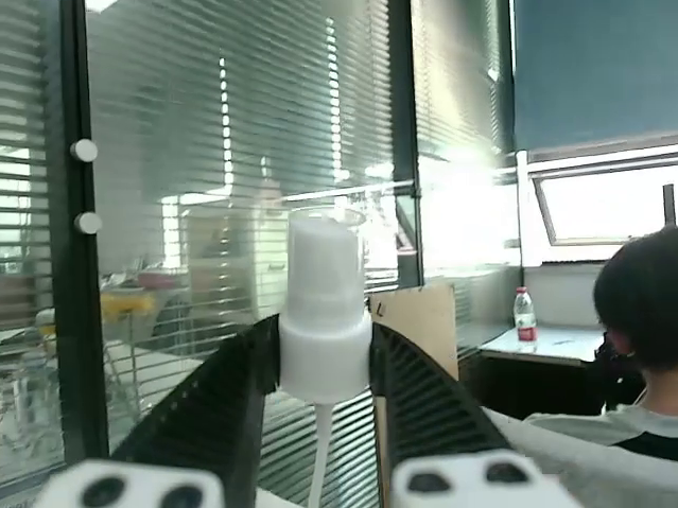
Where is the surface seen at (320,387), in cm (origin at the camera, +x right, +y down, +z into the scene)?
(-0.5, 3.6, 12.8)

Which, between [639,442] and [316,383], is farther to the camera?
[639,442]

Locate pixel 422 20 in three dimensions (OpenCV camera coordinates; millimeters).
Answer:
(241, -671, 1374)

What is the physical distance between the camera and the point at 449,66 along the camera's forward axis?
1.495m

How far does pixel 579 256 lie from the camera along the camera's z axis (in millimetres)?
1897

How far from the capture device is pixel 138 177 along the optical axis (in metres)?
0.745

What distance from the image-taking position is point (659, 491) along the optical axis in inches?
15.97

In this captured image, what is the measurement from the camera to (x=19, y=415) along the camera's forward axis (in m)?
0.645

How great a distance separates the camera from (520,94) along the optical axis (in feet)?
6.149

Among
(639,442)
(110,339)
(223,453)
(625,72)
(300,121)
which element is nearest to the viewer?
(223,453)

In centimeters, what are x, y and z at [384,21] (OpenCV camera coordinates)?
(11.8, -59.9, 123.5)

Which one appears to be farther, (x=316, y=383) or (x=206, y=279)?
(x=206, y=279)

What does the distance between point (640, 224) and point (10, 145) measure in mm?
1929

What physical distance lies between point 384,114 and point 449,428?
4.011 feet

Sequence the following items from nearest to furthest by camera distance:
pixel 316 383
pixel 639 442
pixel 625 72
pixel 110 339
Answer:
pixel 316 383
pixel 639 442
pixel 110 339
pixel 625 72

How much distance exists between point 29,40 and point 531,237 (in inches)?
71.95

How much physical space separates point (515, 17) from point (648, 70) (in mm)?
535

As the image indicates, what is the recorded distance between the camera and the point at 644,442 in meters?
0.493

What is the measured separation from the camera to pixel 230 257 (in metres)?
0.880

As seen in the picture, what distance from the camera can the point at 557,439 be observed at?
0.477 metres

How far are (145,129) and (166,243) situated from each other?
0.179 m

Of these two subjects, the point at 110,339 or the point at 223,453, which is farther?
the point at 110,339

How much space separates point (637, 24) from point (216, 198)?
1.624 metres
